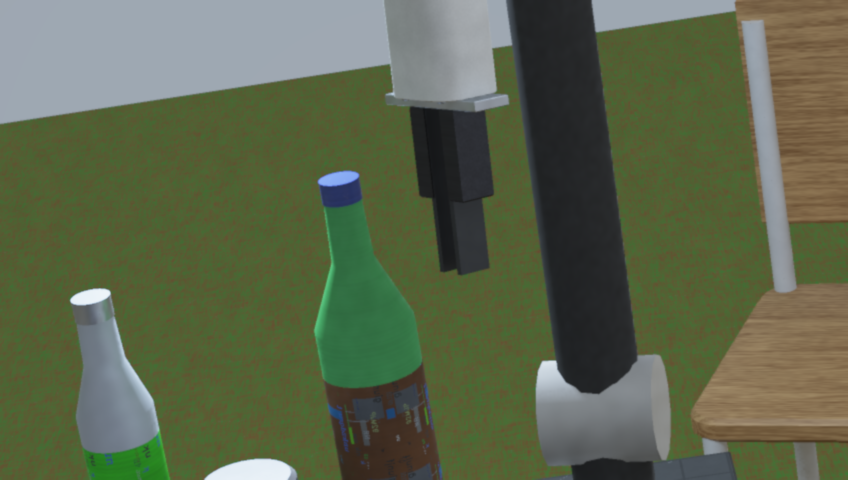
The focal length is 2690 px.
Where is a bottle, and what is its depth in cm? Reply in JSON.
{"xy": [370, 353], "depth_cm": 197.9}
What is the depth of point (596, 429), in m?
1.898
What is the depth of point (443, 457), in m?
4.261
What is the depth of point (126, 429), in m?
2.034
